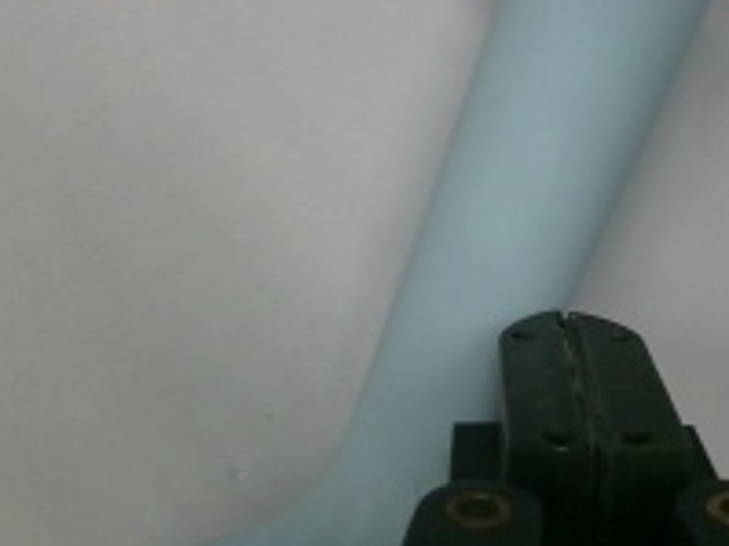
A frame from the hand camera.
Straight-line distance, the handle at (x=547, y=170) to the spot at (x=38, y=225): 7.8 cm.
The camera is separated from the spot at (x=1, y=485) by 12.1 cm.
The spot at (x=1, y=485) lies at a distance from the spot at (x=562, y=423) of about 8.6 cm.
Between the spot at (x=562, y=423) and the handle at (x=547, y=170), the more distant from the lens is the handle at (x=547, y=170).
By my estimate, the spot at (x=5, y=155) is 13.4 cm from the camera.
